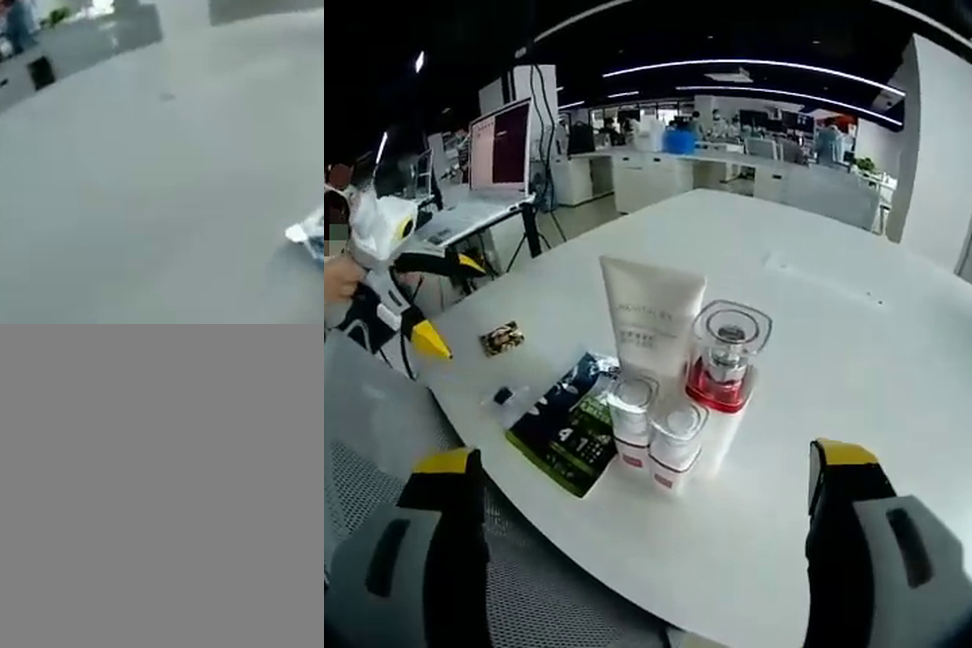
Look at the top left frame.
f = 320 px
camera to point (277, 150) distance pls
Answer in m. About 0.366 m.
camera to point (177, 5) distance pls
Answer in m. About 2.621 m.
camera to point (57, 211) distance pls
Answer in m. About 0.386 m.
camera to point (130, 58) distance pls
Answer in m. About 0.991 m.
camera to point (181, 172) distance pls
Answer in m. About 0.380 m.
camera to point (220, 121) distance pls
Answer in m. About 0.464 m.
